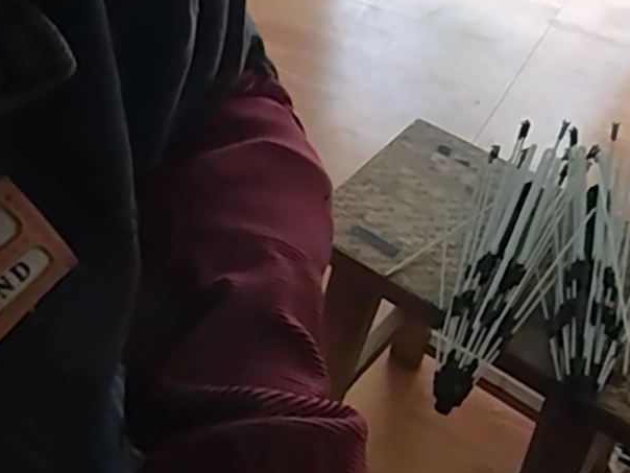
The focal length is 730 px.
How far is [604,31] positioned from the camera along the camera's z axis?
6.643ft

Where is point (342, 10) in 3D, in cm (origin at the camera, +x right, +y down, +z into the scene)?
(7.7, -61.4, 201.2)

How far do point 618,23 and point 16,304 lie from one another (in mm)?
2151

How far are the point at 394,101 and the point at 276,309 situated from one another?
1547 mm

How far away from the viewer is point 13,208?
180mm

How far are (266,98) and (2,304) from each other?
16.2cm

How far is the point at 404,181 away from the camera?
2.523ft

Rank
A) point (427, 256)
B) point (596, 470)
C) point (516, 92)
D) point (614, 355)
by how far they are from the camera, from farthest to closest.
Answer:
point (516, 92) → point (596, 470) → point (427, 256) → point (614, 355)

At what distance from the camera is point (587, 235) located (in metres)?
0.656

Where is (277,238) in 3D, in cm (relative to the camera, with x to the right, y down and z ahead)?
(-1.3, 0.1, 26.6)

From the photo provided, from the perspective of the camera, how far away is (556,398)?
0.583 meters

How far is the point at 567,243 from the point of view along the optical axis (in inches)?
26.14

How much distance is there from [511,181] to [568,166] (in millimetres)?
60

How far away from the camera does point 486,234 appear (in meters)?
0.705

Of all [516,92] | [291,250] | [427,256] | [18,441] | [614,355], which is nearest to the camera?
[18,441]

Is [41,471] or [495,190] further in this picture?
[495,190]

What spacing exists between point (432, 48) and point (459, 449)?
1206 mm

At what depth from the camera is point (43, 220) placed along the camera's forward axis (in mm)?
185

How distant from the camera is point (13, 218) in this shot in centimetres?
18.0

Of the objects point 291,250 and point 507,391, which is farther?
point 507,391

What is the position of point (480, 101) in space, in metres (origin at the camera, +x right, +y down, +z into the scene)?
(0.417, -0.338, 1.829)

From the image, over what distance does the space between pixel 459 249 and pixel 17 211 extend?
1.825 ft

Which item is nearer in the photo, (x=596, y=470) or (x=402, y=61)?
(x=596, y=470)
